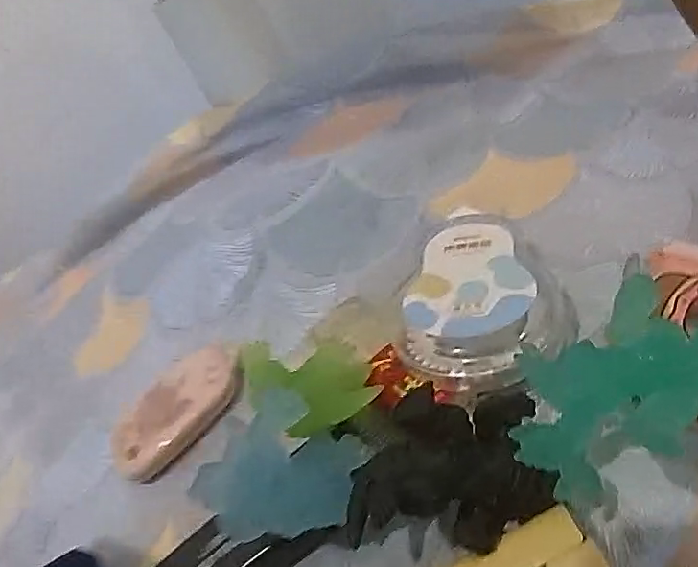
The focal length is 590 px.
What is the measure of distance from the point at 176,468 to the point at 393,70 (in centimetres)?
20.4

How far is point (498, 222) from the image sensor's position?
207 mm

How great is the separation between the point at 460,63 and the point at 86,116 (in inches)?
10.33

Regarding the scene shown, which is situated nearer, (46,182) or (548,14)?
(548,14)

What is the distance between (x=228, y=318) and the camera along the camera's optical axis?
233mm

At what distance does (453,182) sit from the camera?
0.236 meters

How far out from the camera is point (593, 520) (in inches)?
4.68

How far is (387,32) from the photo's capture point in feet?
1.175

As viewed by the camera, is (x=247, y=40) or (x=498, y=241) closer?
(x=498, y=241)

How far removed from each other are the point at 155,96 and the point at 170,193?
117 mm

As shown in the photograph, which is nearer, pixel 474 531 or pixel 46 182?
pixel 474 531

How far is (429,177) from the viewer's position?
24.1 cm

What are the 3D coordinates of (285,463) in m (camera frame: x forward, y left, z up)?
(0.130, 0.015, -0.040)

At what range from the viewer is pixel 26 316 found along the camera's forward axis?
0.351m

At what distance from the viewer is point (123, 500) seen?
19.7cm

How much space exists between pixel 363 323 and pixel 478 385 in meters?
0.061

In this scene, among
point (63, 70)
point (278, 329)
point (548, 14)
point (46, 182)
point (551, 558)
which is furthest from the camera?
point (46, 182)

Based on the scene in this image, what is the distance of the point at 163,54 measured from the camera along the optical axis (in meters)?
0.363

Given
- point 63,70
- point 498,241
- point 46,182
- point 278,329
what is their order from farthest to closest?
point 46,182
point 63,70
point 278,329
point 498,241

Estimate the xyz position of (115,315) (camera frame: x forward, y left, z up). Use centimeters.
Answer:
(27.7, 11.5, -0.9)

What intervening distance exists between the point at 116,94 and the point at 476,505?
0.373 metres

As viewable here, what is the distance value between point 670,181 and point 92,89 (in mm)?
361

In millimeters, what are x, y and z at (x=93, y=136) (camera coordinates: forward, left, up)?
(398, 186, 118)
